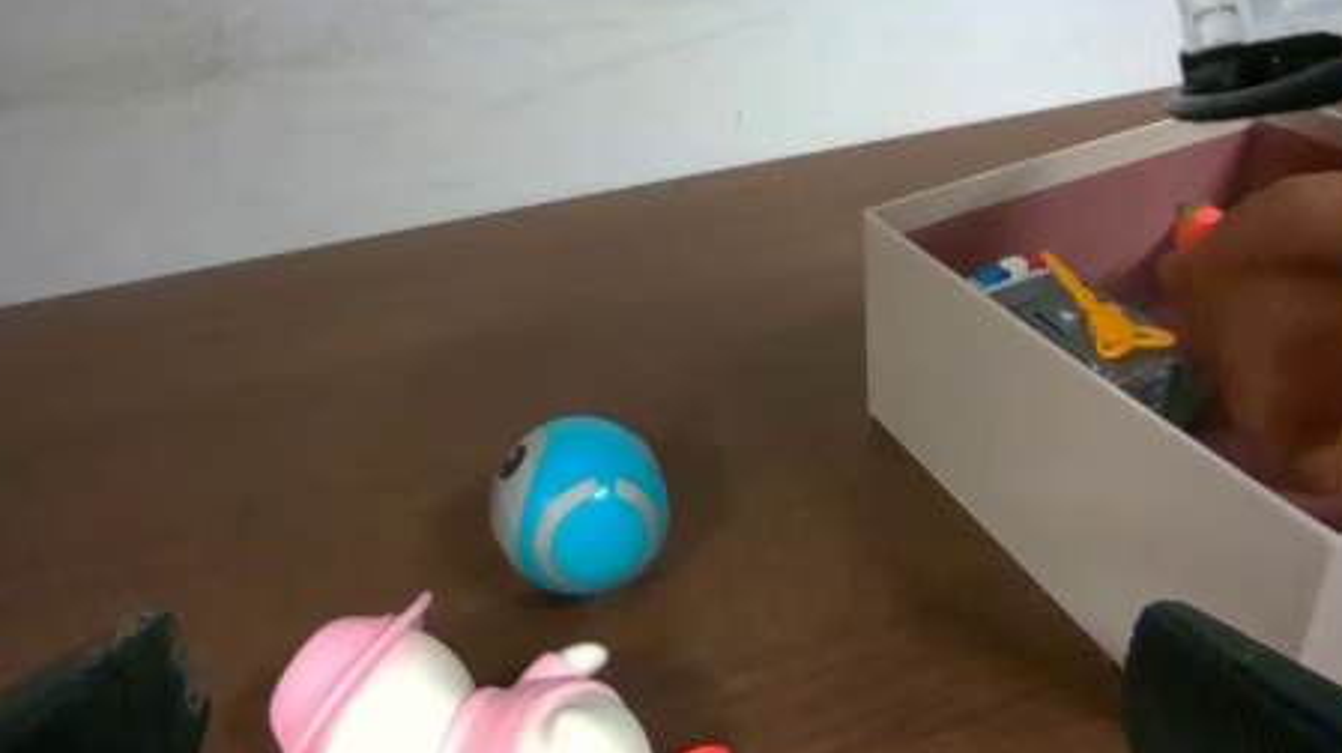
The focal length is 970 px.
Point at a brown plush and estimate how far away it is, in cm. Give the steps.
Position in the image: (1280, 315)
Endpoints: (1254, 196), (1326, 492)
Apparent size = sqrt((1326 - 1254)^2 + (492 - 196)^2) = 305 px
Real size: about 10.3 cm
Depth = focal length * real size / apparent size = 970 * 10.3 / 305 = 32.8 cm
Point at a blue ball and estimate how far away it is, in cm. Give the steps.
Position in the image: (584, 518)
Endpoints: (491, 504), (668, 504)
Apparent size = 668 - 491 = 177 px
Real size: about 5.7 cm
Depth = focal length * real size / apparent size = 970 * 5.7 / 177 = 31.2 cm
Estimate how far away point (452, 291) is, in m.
0.543
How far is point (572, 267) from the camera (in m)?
0.550
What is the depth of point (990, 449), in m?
0.318
